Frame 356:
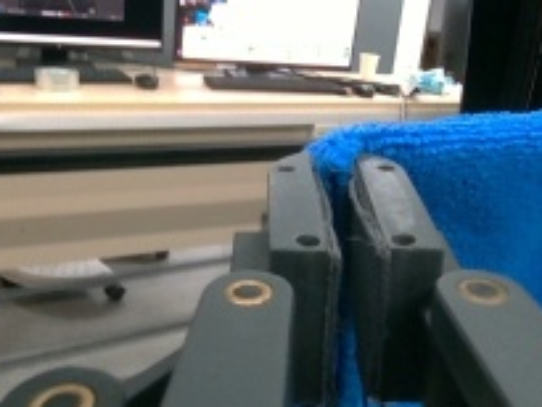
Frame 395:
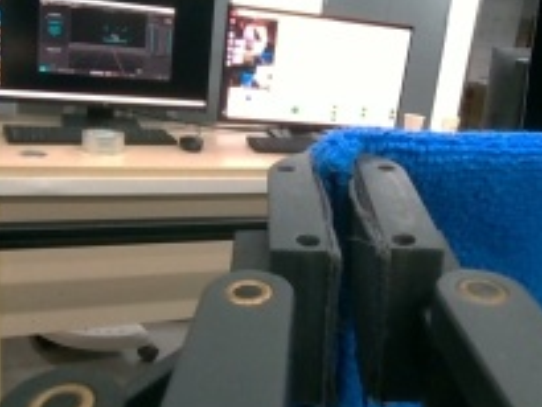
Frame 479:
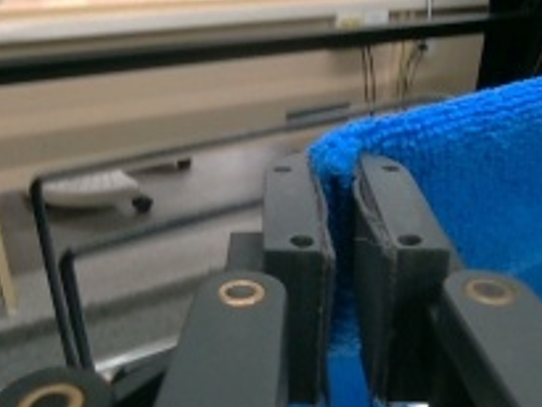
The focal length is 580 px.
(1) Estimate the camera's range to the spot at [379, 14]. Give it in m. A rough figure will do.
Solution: 1.6 m
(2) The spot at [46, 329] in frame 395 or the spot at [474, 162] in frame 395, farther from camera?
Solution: The spot at [46, 329] in frame 395
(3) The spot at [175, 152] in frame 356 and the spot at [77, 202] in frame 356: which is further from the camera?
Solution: The spot at [77, 202] in frame 356
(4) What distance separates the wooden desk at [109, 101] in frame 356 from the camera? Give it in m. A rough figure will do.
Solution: 1.4 m
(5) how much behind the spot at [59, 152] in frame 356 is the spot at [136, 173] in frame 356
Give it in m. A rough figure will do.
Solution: 0.4 m
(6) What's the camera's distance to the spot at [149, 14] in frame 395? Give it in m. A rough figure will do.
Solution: 1.6 m
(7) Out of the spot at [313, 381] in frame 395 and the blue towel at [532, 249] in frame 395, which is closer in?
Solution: The spot at [313, 381] in frame 395
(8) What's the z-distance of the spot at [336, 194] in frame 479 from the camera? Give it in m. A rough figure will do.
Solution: 0.1 m
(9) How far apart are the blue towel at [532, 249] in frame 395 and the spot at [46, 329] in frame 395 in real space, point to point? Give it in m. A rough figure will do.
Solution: 1.4 m
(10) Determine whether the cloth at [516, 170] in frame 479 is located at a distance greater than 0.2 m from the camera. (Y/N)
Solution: N
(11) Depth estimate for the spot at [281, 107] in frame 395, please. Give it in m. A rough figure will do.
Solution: 1.8 m
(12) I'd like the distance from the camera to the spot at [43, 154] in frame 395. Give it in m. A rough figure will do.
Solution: 1.3 m
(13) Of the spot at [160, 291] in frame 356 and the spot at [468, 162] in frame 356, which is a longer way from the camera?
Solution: The spot at [160, 291] in frame 356
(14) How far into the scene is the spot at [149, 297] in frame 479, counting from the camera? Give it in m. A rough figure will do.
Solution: 1.5 m
